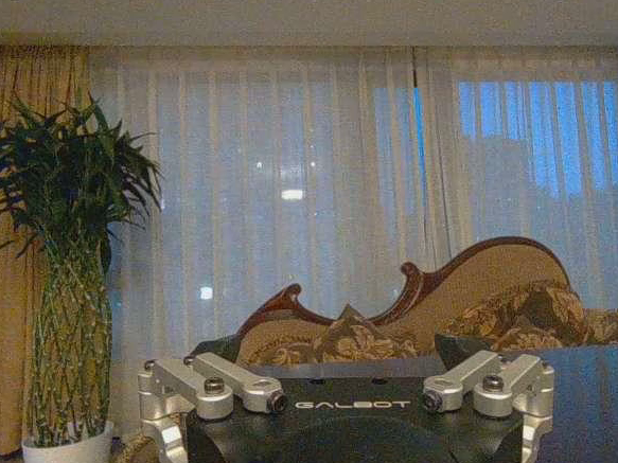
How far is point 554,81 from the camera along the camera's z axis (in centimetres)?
287.4

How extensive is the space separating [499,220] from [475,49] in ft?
3.907

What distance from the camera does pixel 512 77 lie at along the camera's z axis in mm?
2864

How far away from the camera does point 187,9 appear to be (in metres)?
2.135

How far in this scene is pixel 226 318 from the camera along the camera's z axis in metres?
2.583

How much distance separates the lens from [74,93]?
249.6cm

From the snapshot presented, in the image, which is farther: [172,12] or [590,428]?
[172,12]

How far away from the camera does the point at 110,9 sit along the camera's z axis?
83.53 inches

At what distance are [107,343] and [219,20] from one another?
1.729m

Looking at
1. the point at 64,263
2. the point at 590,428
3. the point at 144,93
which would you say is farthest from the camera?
the point at 144,93

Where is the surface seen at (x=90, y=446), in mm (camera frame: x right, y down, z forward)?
(-892, 880, 1681)

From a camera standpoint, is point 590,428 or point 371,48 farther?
point 371,48

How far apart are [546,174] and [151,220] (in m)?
2.616

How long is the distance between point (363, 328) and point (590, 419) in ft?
4.176

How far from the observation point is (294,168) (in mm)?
2701

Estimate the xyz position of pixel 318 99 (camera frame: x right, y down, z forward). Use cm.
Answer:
(6.3, -85.5, 272.8)

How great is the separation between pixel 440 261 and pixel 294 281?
95.0 cm

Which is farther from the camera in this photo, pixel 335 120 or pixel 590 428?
pixel 335 120

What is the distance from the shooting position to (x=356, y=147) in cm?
272.7

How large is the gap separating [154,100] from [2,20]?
31.45 inches

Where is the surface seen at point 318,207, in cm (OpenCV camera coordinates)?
(6.2, -15.6, 270.2)

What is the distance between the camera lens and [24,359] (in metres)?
2.301

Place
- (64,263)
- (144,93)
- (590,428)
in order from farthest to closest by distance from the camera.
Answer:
(144,93)
(64,263)
(590,428)
